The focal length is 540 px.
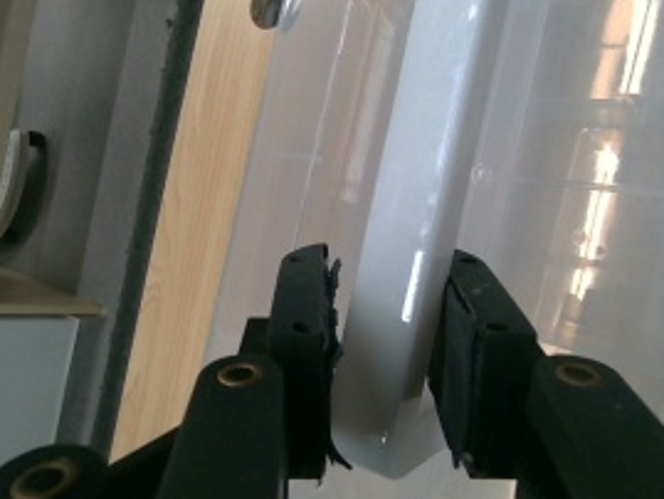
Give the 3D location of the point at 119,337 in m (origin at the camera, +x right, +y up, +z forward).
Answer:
(-0.586, -0.242, 1.463)

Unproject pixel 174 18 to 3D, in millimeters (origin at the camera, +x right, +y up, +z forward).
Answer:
(-437, 638, 1479)

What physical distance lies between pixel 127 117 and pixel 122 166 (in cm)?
14.7

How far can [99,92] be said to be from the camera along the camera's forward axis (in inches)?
64.57

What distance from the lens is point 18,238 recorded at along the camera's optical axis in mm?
1814

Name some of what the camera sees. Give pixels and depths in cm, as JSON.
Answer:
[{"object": "white latch", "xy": [393, 322], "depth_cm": 9.5}]

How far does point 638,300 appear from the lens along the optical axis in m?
0.271

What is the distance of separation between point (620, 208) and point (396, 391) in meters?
0.237

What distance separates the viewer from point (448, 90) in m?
0.092

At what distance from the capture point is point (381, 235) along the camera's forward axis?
9.8cm

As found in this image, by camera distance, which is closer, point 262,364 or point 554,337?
point 262,364

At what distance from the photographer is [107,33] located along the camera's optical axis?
1.651 meters

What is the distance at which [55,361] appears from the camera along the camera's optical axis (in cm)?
141.8

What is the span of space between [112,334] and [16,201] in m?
0.618

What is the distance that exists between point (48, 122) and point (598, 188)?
189.5 centimetres

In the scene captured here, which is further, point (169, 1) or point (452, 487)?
point (169, 1)

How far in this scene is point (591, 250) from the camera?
0.936 feet

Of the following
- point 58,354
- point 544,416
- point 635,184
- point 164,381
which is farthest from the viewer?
point 58,354
